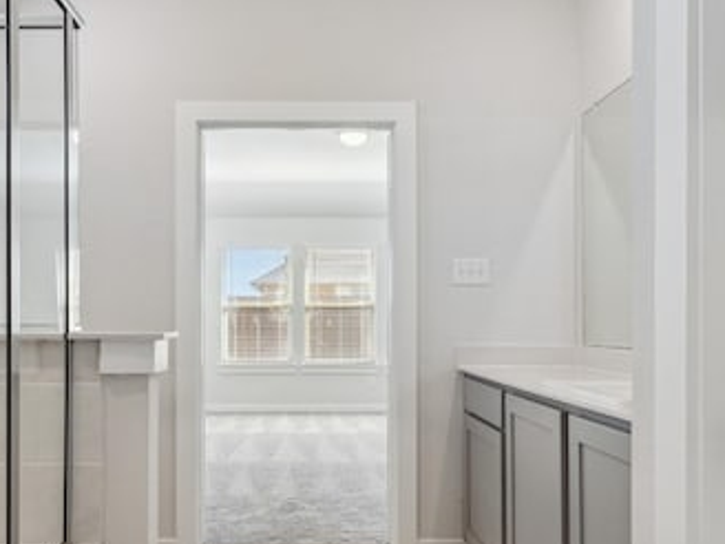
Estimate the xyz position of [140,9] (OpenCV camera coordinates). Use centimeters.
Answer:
(-105, -122, 335)

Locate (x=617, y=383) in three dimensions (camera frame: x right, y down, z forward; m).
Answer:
(0.90, 0.40, 2.59)

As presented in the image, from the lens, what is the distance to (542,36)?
3508 millimetres

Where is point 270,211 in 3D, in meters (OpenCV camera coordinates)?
(-1.12, -0.72, 8.57)

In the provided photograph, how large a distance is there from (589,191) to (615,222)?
1.17ft

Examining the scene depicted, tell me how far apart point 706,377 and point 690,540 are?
0.88 ft

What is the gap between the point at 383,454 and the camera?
19.4ft

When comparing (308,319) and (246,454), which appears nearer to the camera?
(246,454)

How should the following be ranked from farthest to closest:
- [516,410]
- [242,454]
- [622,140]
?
[242,454] → [622,140] → [516,410]

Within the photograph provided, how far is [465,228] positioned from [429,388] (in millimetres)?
767

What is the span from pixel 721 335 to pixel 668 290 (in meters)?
0.11

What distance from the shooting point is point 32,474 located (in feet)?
5.22

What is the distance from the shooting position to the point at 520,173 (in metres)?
3.46

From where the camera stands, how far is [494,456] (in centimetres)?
274

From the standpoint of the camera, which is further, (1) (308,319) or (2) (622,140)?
(1) (308,319)

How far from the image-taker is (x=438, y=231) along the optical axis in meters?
3.40

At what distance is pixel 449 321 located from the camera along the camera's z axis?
337 cm

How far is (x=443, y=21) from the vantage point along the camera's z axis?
3477 millimetres

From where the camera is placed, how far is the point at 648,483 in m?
1.29

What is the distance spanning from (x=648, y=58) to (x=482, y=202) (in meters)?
2.08

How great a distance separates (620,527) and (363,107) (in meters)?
2.26

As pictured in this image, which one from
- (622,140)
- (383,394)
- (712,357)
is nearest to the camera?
(712,357)
